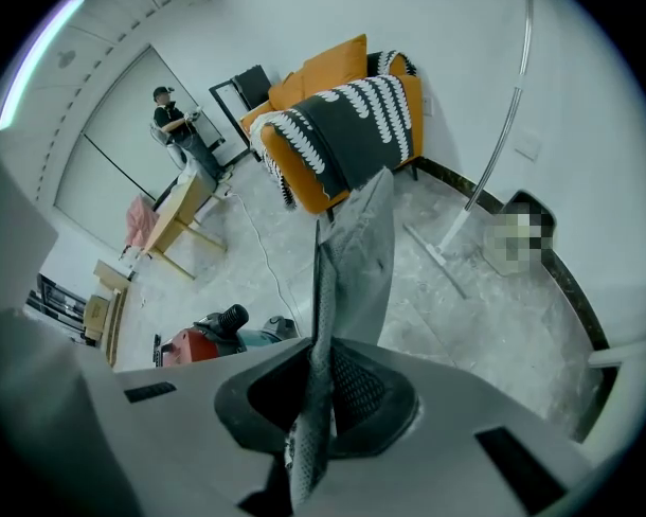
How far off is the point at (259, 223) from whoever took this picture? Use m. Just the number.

1.106

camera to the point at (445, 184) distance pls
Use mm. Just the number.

723

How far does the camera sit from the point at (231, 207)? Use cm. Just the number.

144.5

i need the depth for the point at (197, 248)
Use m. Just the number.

1.342

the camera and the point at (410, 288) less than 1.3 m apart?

yes

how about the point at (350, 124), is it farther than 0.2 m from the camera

yes

